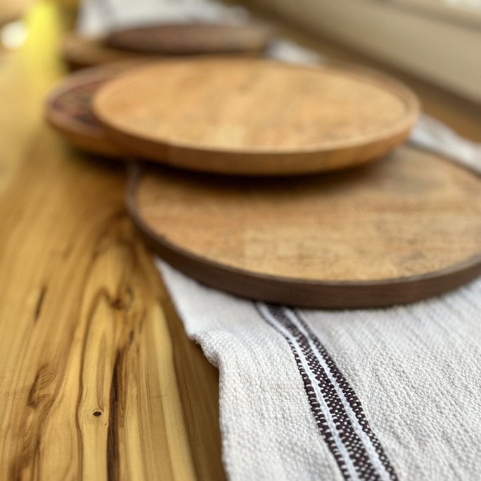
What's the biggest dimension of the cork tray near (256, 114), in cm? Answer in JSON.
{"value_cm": 33.5}
